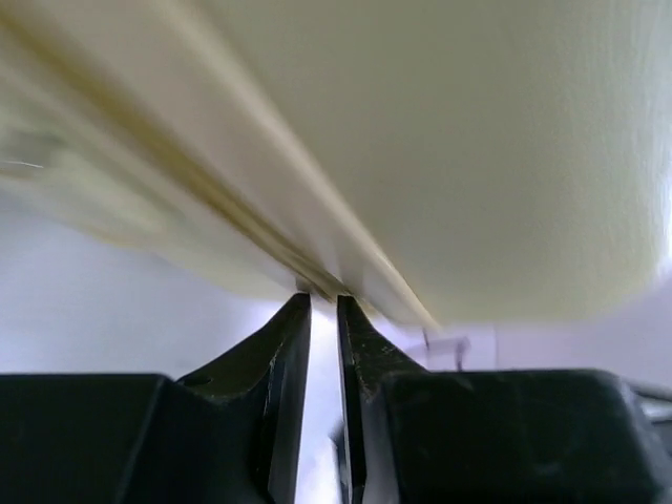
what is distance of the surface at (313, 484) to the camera In this image, the depth of the surface at (313, 484) is roughly 0.376 m.
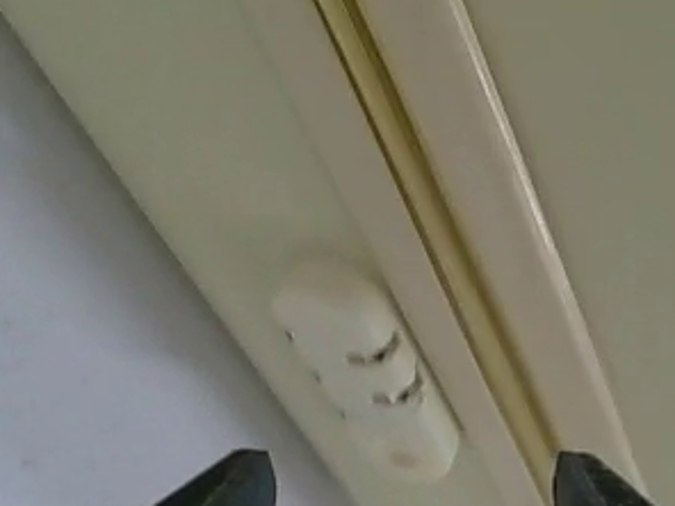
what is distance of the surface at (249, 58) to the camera In this image, the depth of the surface at (249, 58) is roughly 0.196 m.
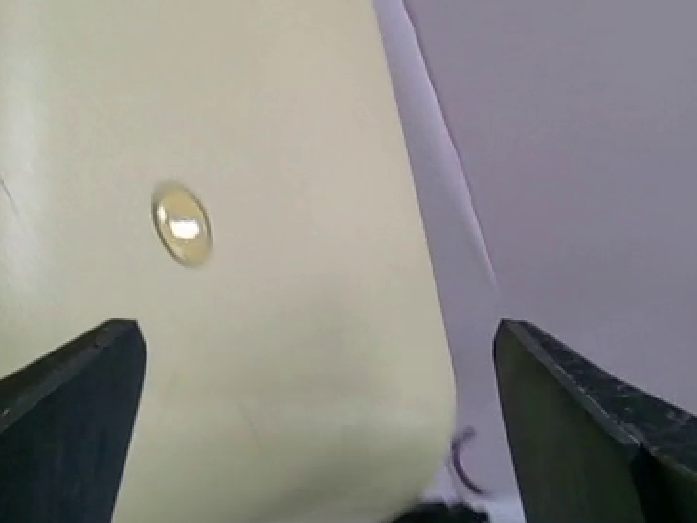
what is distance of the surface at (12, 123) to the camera In this image, the depth of the surface at (12, 123) is roughly 0.201 m.
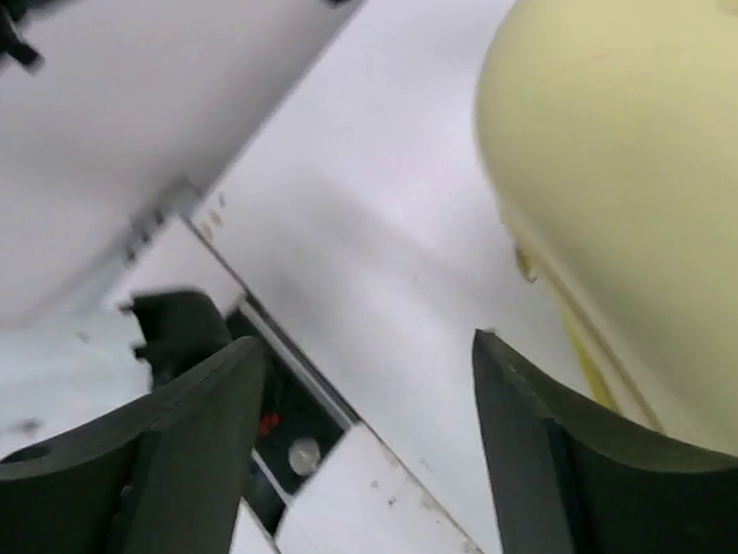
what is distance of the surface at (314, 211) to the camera In this image, the depth of the surface at (314, 211) is roughly 0.588 m.
